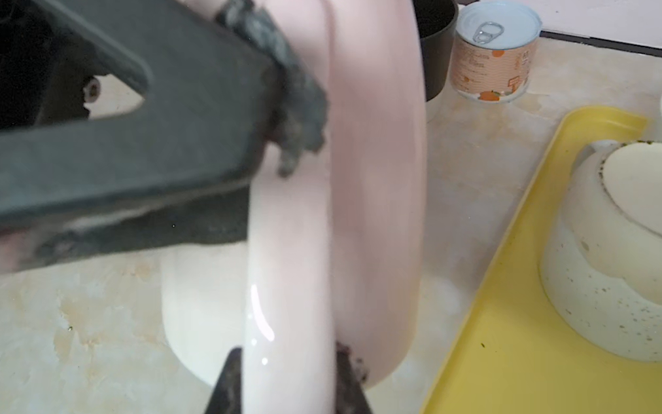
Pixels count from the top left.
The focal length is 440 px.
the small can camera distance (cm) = 39
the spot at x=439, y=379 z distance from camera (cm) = 30
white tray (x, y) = not visible
